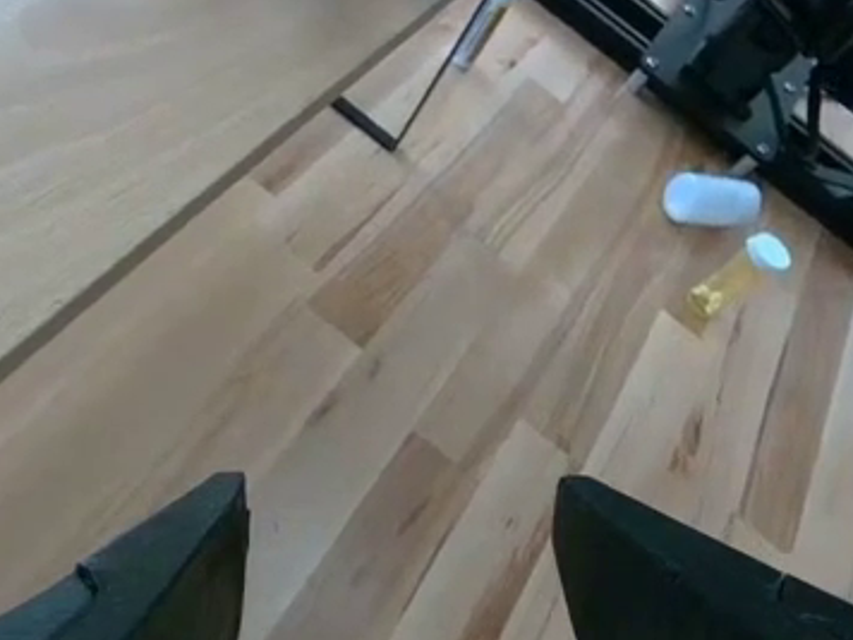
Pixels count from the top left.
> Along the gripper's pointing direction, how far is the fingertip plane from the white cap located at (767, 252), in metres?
0.370 m.
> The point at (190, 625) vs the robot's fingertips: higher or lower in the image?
Lower.
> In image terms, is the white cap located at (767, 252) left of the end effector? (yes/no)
No.
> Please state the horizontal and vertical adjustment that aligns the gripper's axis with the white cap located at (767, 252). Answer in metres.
0.245 m to the right, then 0.033 m down.
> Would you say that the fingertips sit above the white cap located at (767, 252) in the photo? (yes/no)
No.
